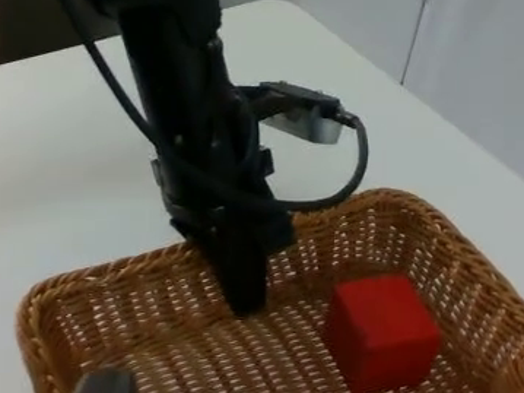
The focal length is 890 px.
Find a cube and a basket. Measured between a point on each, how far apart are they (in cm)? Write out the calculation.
Cube: at (383, 333), depth ≈ 57.9 cm
Basket: at (35, 325), depth ≈ 56.1 cm
Offset in the image plane ≈ 22.3 cm
Depth offset = 57.9 - 56.1 = 1.8 cm
Total distance = sqrt(offset in the image plane^2 + depth offset^2) = sqrt(22.3^2 + 1.8^2) = 22.4 cm
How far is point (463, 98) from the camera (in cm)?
89.8
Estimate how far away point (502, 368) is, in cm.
60.5
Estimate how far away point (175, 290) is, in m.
0.61
